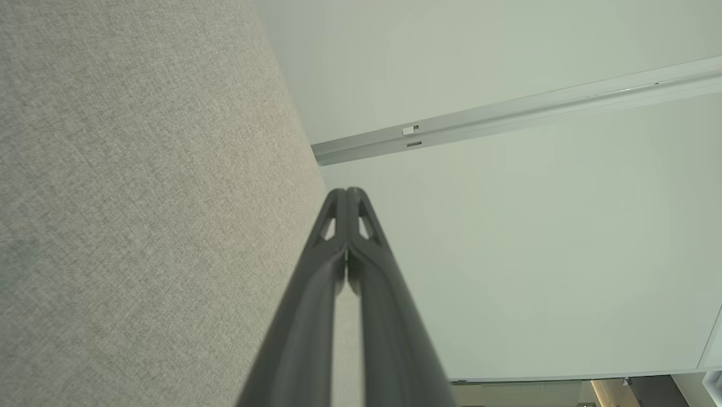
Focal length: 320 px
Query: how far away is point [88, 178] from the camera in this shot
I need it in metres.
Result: 0.138 metres
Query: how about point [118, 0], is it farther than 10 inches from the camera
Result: no
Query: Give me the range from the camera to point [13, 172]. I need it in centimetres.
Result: 11.0 centimetres
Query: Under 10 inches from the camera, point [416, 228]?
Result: no
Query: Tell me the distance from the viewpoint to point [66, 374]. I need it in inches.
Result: 4.8 inches
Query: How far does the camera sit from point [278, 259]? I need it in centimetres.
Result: 29.1 centimetres
